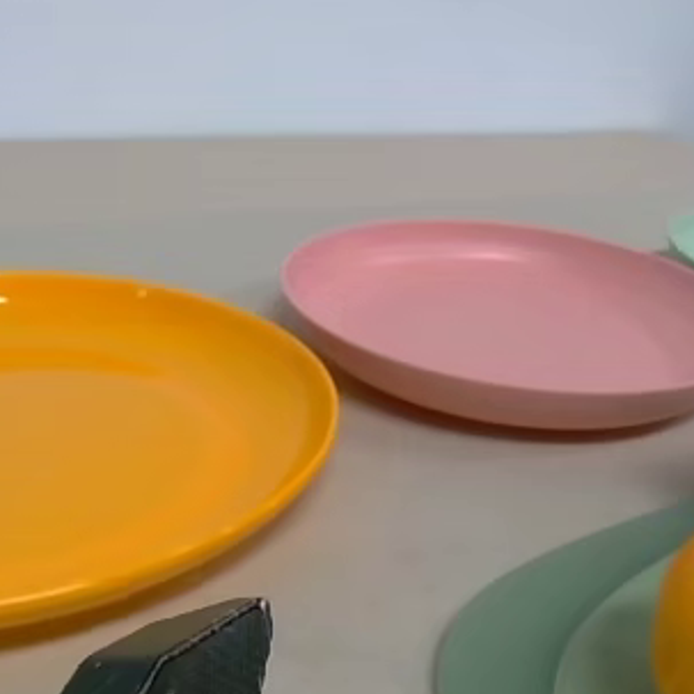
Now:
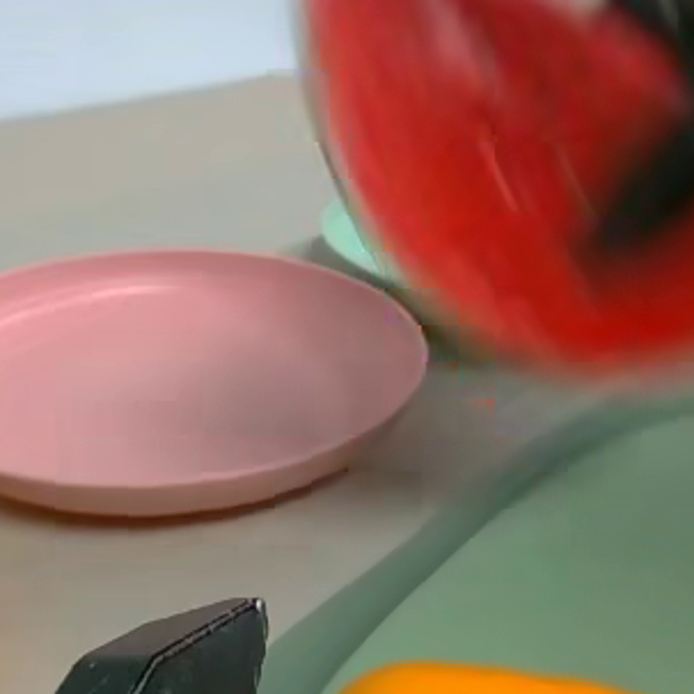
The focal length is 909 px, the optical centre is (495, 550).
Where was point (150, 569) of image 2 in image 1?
[479, 460]
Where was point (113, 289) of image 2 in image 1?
[479, 249]
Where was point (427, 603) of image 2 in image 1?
out of view
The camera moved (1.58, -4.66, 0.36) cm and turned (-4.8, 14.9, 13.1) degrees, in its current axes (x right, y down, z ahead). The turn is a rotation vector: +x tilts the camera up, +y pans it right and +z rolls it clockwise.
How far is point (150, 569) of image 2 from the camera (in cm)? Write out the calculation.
Same point in image 1: (479, 460)
Lens distortion: small
With the camera's turn undone = (479, 460) rotated by (4.8, -14.9, -13.1) degrees = (206, 411)
Shift in y = 411 − 569 = -158 px
Pixels from centre = 411 − 550 = -139 px
Depth = (focal length × move down − pixels from centre × move ahead) / shift = (909 × (-4.66) − (-139) × 0.36) / (-158) = (-4235.94 − (-50.04)) / (-158) = -4185.9 / (-158) = 26.5 cm
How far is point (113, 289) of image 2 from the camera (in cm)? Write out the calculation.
Same point in image 1: (479, 249)
Lens distortion: small
With the camera's turn undone = (479, 249) rotated by (4.8, -14.9, -13.1) degrees = (149, 185)
Shift in y = 185 − 289 = -104 px
Pixels from centre = 185 − 550 = -365 px
Depth = (focal length × move down − pixels from centre × move ahead) / shift = (909 × (-4.66) − (-365) × 0.36) / (-104) = (-4235.94 − (-131.4)) / (-104) = -4104.54 / (-104) = 39.5 cm
